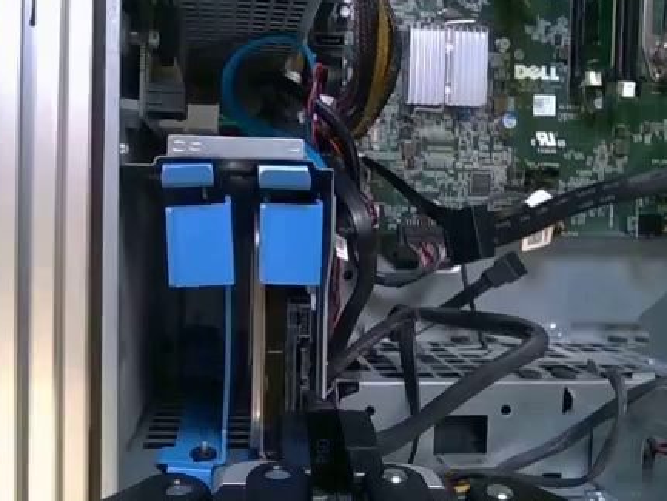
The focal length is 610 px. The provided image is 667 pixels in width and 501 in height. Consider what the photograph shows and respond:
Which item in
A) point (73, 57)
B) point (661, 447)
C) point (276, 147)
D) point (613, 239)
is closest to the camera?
point (276, 147)

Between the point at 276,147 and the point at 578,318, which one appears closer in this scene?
the point at 276,147

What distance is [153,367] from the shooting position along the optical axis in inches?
11.82

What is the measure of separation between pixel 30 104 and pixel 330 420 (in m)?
0.26

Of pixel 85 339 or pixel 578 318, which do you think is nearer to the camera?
pixel 85 339

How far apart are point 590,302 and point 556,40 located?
0.504ft

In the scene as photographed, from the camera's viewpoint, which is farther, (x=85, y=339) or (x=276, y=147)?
(x=85, y=339)

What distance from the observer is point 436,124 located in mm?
343

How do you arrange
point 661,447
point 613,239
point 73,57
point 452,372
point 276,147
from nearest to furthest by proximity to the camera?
point 276,147, point 661,447, point 452,372, point 73,57, point 613,239

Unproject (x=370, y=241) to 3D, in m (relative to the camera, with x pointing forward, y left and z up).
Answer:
(0.237, -0.014, 0.004)

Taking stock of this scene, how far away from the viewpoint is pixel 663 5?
14.22 inches

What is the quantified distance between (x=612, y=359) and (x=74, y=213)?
0.30 metres

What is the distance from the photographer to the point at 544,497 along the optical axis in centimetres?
11.6

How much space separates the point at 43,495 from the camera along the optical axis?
0.33 meters

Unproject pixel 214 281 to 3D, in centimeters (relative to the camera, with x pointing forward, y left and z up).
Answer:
(19.2, 3.8, -1.0)

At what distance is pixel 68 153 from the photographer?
1.070 ft

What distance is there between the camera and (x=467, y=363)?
30.6 cm

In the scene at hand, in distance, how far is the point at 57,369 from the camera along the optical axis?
330 mm

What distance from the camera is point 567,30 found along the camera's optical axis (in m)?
0.35

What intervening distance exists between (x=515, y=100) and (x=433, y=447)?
19.6cm

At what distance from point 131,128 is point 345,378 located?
13.9cm

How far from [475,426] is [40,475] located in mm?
241

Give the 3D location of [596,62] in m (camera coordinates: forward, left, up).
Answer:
(0.335, -0.138, 0.099)
